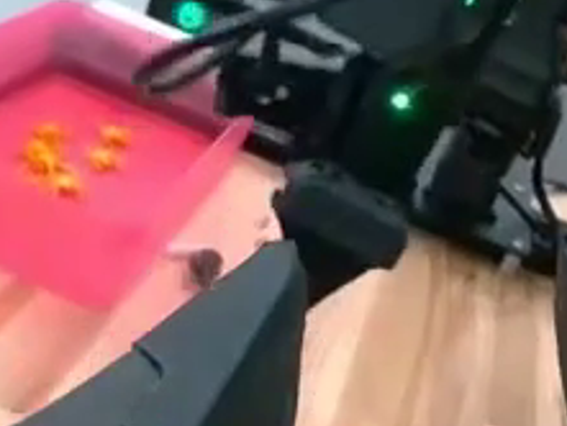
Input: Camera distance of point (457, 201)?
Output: Depth: 66.7 cm.
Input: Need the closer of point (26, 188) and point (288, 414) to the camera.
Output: Going with point (288, 414).
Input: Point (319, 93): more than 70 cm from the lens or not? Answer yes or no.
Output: no
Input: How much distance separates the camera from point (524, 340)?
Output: 58.8 cm or so.
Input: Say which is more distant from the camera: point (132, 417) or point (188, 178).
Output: My answer is point (188, 178).
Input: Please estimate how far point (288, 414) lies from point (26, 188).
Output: 38.3 cm
